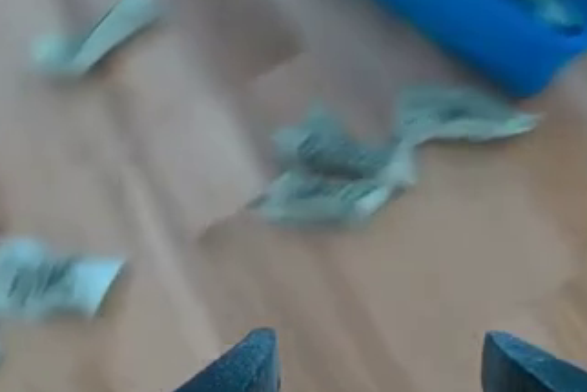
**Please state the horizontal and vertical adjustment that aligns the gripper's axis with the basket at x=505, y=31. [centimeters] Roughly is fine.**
right 5, then up 6

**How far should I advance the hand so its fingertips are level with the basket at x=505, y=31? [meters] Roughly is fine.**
0.13

